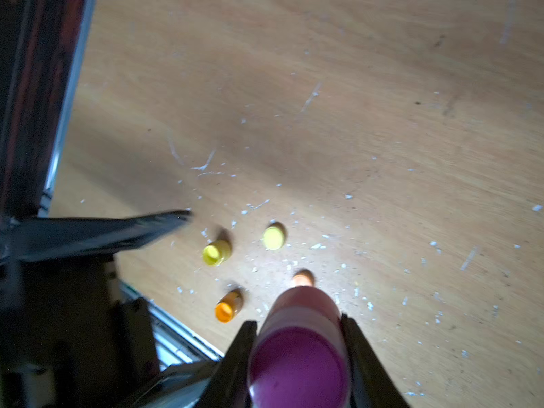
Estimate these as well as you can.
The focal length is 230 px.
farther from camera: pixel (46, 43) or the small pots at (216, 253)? pixel (46, 43)
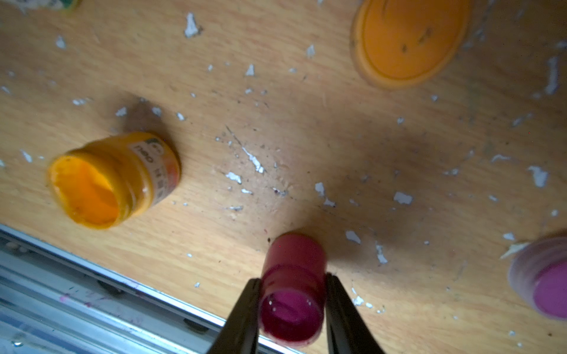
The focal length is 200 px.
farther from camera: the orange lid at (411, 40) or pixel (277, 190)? pixel (277, 190)
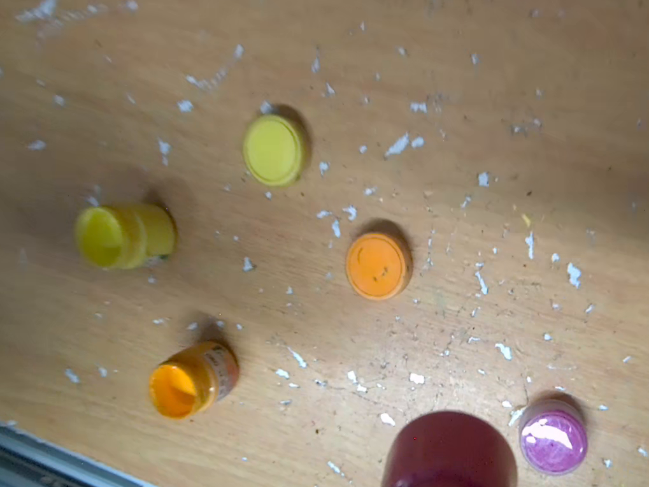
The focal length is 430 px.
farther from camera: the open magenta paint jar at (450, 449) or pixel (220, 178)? pixel (220, 178)
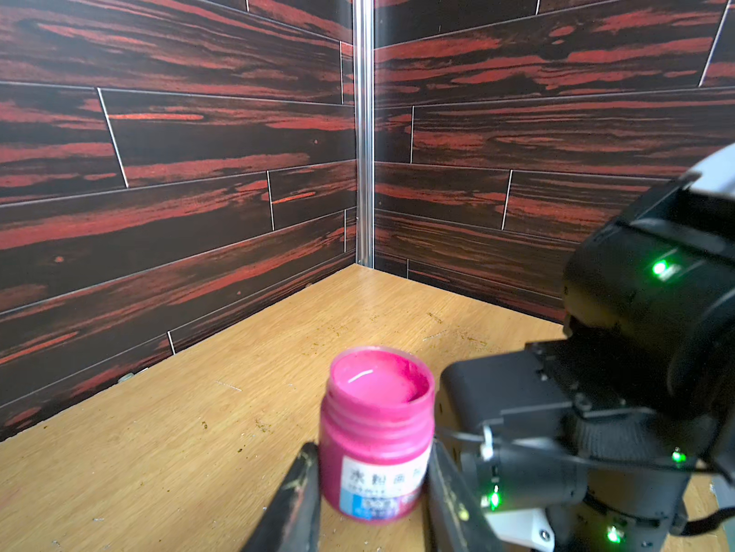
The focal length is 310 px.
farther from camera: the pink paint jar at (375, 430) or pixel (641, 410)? pixel (641, 410)
